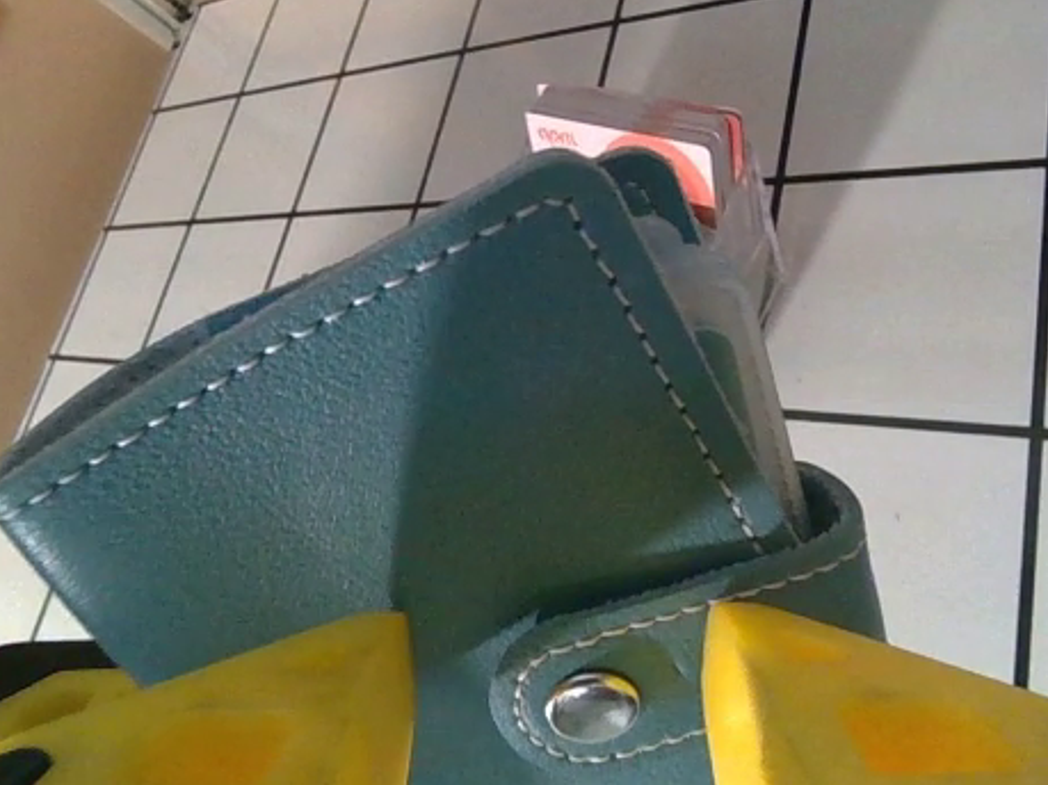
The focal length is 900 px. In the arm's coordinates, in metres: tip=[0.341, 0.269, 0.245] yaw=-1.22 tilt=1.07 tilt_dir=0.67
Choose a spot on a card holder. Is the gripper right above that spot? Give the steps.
Card holder: pixel (377, 455)
Where the gripper would land: (555, 656)
Offset right in the picture ≈ -0.002 m
Offset up in the picture ≈ 0.014 m
Picture right, in the arm's axes = (cos(yaw), sin(yaw)) = (cos(-1.22), sin(-1.22)) = (0.344, -0.939)
Picture up, in the arm's axes = (-sin(yaw), cos(yaw)) = (0.939, 0.344)
Move = offset right · picture right + offset up · picture up = -0.002 · (0.344, -0.939) + 0.014 · (0.939, 0.344) = (0.012, 0.007) m
Target = tip + move = (0.341, 0.269) + (0.012, 0.007) = (0.353, 0.276) m
Length of the move = √(0.012² + 0.007²) = 0.014 m
Lined up (within 0.02 m)? 0.014 < 0.02, so yes
